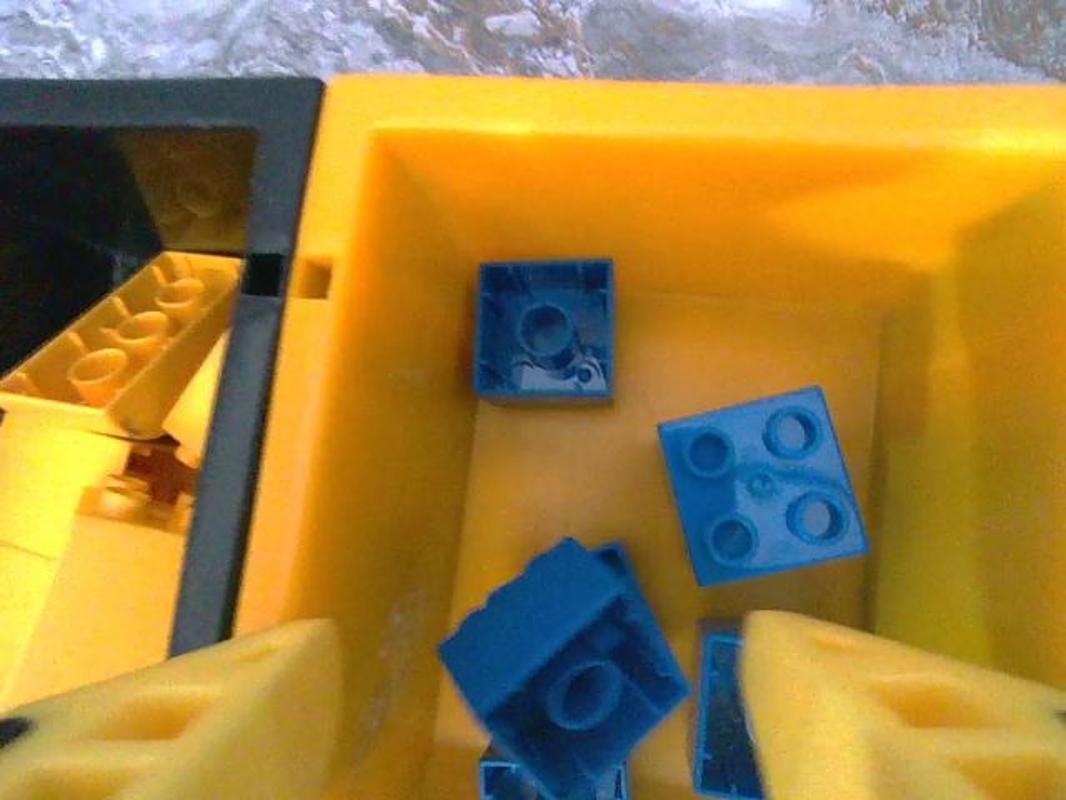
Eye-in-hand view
How far is it from the yellow-orange bin near (x=860, y=242) over to the blue brick near (x=763, y=495)?
A: 4.9 cm
B: 9.2 cm
C: 2.6 cm
D: 17.2 cm
Answer:
A
I want to know how far the blue brick near (x=763, y=495) is from the camera.
A: 24.1 cm
B: 5.9 cm
C: 48.6 cm
D: 11.9 cm
Answer:
D
How much is the width of the blue brick near (x=763, y=495)?
A: 3.1 cm
B: 1.7 cm
Answer:
A
